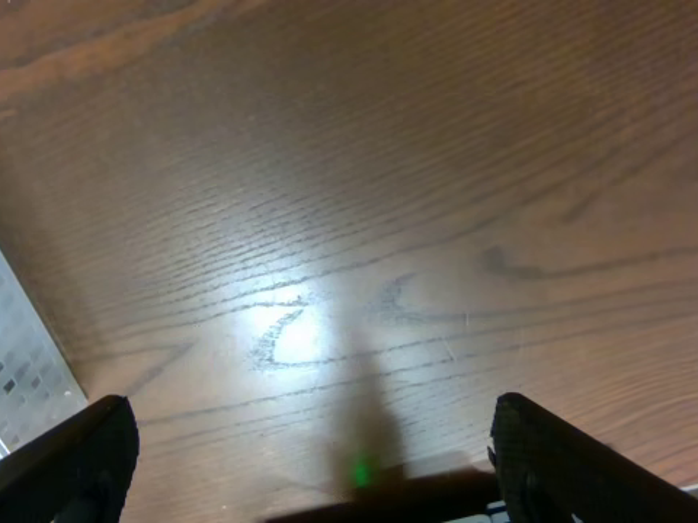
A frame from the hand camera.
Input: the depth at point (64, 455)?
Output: 0.066 m
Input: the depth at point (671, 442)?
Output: 0.388 m
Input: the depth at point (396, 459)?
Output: 0.383 m
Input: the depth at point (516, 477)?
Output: 0.088 m
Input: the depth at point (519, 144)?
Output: 0.283 m
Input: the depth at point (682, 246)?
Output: 0.318 m
